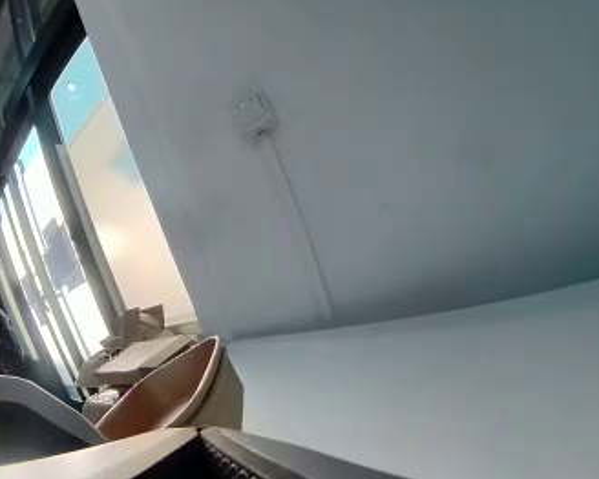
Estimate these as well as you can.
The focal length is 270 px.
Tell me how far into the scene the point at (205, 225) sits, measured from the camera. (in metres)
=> 0.708 metres
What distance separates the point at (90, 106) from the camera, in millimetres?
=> 1253 millimetres
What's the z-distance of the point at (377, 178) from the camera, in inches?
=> 23.1 inches
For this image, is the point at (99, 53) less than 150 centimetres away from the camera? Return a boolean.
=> true
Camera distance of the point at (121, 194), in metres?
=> 1.255 metres
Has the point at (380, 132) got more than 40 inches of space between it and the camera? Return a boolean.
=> false
